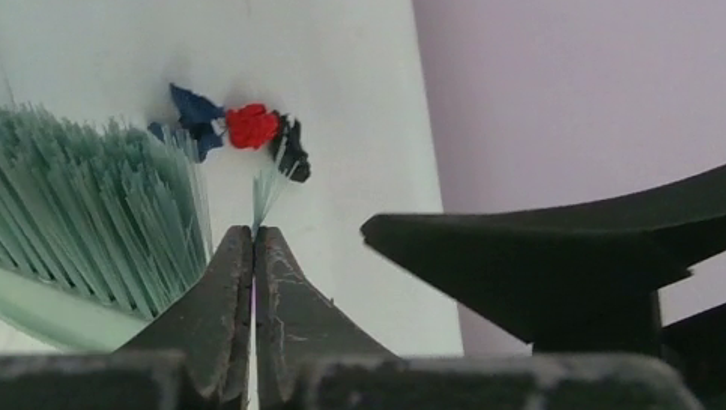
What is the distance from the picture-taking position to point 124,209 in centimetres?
13.5

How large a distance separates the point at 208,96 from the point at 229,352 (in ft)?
1.25

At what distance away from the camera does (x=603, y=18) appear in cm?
61.7

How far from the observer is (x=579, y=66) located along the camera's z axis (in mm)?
631

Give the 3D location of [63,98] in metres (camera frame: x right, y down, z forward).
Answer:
(-0.171, -0.061, 0.347)

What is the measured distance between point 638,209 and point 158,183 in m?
0.14

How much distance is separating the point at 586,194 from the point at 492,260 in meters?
0.45

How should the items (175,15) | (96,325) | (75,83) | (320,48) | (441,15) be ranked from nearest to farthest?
(96,325)
(75,83)
(175,15)
(320,48)
(441,15)

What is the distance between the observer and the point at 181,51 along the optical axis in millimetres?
421

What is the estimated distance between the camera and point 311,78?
20.92 inches

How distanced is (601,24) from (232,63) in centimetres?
35.4

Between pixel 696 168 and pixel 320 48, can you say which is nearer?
pixel 320 48

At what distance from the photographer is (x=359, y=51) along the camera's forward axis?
1.943 ft

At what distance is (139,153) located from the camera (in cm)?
13.4

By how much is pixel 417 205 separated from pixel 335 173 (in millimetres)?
127

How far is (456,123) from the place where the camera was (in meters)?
0.71

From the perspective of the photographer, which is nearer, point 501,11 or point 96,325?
point 96,325

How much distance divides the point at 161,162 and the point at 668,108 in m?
0.55

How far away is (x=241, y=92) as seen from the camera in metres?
0.46

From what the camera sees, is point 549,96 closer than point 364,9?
No

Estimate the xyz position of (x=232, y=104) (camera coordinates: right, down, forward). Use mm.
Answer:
(-95, -72, 455)

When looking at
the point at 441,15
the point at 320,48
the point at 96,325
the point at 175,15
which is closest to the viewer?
the point at 96,325

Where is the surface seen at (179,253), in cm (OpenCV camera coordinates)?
(-4.1, 1.1, 14.2)
